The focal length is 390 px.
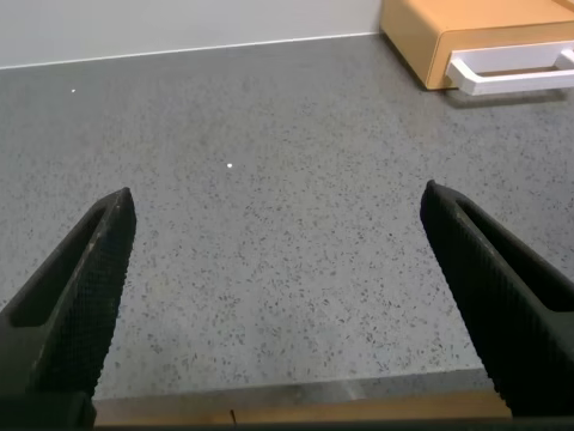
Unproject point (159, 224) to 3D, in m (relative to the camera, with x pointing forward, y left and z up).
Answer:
(0.353, 0.120, -0.008)

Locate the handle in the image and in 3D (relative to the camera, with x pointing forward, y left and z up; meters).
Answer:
(524, 66), at (0.506, -0.292, 0.184)

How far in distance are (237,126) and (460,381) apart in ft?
1.14

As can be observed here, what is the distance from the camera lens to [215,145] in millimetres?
442

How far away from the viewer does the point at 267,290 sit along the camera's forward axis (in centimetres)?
30.5

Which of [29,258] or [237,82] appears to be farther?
[237,82]

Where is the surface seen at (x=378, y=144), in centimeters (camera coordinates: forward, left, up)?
(44.2, -10.0, 7.9)

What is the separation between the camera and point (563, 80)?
0.47 meters

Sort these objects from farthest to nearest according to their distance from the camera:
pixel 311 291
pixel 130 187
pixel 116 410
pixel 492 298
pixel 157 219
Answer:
pixel 130 187
pixel 157 219
pixel 311 291
pixel 116 410
pixel 492 298

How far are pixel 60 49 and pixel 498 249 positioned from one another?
28.34 inches

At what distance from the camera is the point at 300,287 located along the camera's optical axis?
308 mm

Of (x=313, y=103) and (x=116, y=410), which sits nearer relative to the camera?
(x=116, y=410)

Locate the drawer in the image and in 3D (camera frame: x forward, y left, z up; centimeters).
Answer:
[494, 36], at (47.9, -24.3, 21.1)

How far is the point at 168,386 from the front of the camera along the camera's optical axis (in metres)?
0.25

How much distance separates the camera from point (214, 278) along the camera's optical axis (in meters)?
0.31

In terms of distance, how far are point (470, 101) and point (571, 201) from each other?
0.18 metres

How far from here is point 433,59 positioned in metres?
0.49

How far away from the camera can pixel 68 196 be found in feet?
1.25

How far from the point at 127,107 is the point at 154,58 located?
15.8cm
